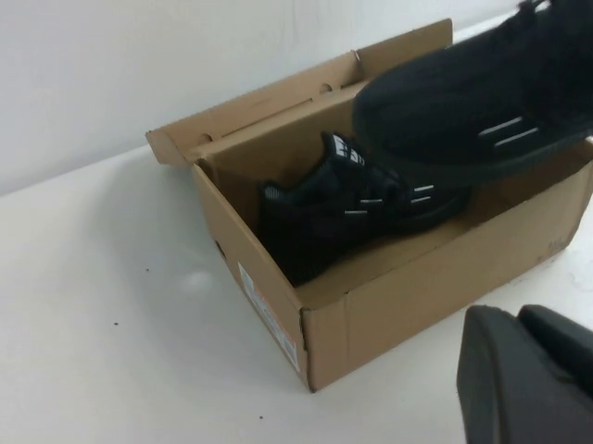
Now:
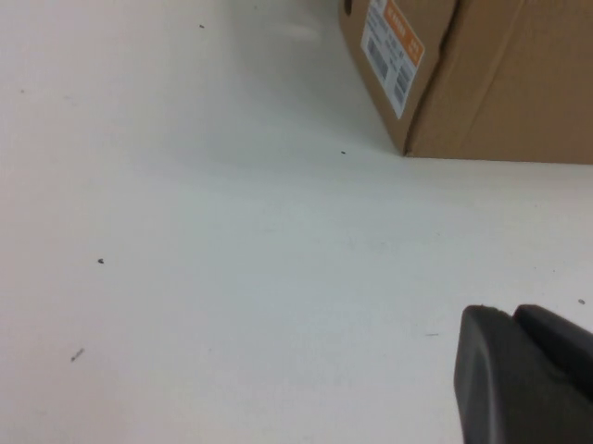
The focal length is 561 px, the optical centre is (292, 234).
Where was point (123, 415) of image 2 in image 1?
out of view
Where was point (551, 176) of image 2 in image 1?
[417, 352]
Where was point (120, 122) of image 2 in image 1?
out of view
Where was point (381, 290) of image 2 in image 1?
out of view
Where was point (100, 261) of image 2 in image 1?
out of view
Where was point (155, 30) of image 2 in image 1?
[93, 352]
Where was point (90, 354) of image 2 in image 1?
out of view
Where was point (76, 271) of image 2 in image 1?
out of view
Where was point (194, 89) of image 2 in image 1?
[146, 406]
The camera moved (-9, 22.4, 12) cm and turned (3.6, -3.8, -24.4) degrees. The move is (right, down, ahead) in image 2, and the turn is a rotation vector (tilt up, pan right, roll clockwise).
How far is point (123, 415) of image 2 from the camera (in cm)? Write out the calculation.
In image 1: out of view, so can't triangulate
Estimated depth: about 21.0 cm
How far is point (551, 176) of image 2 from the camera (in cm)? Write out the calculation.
In image 1: (417, 352)
Lens distortion: small
Corrected for the turn = (417, 352) rotated by (-3.6, 3.8, 24.4) degrees = (388, 441)
Disparity in y = 441 - 176 = 265 px
Pixels from centre = 441 - 234 = 207 px
Depth = (focal length * move down - pixels from centre * move ahead) / disparity = (561 * 22.4 - 207 * 12) / 265 = (12566.4 - 2484) / 265 = 10082.4 / 265 = 38.0 cm
